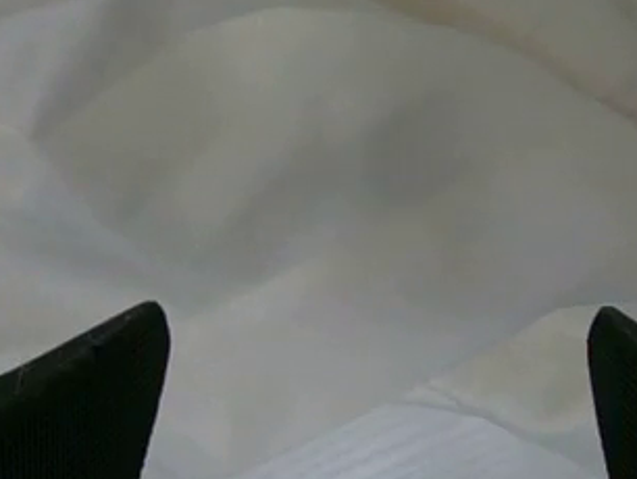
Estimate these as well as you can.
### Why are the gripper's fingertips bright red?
They aren't red; the gripper's fingertips are black.

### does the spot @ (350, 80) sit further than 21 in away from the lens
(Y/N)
N.

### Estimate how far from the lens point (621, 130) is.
Approx. 10.4 in.

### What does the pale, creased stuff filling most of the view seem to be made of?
Thin cloth or a similar soft sheet

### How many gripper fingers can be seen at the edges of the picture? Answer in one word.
Two

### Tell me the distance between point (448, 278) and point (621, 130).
Approx. 3.0 in.

